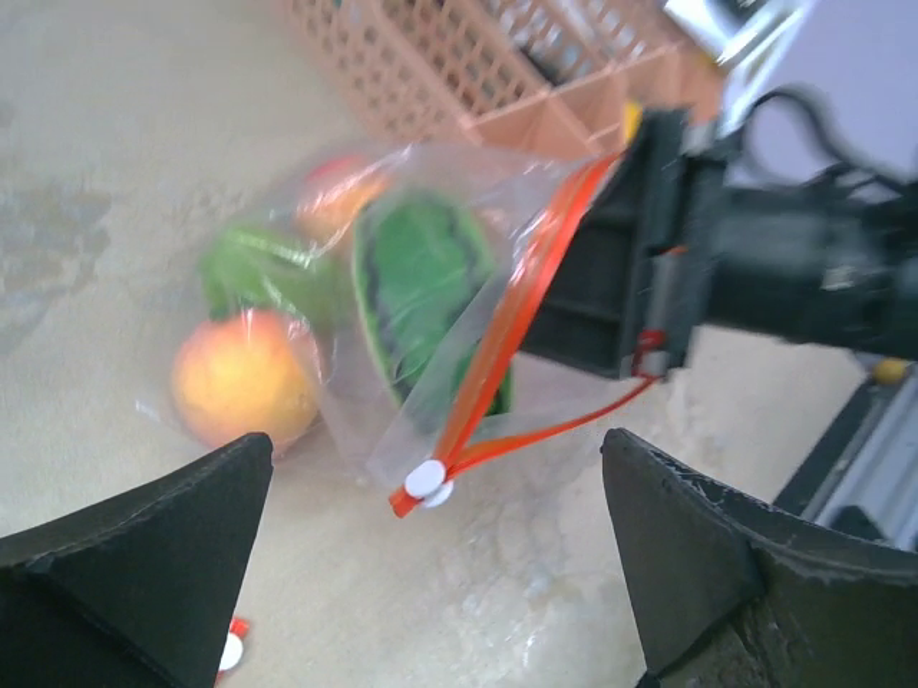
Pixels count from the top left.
1. left or right: which way does the orange zip strip seen at column 552, row 235 go to reach the peach-coloured round fruit seen at column 240, row 380?
Left.
2. Which direction in the image, down or up, should the orange zip strip seen at column 552, row 235 be moved toward the peach-coloured round fruit seen at column 240, row 380?
Down.
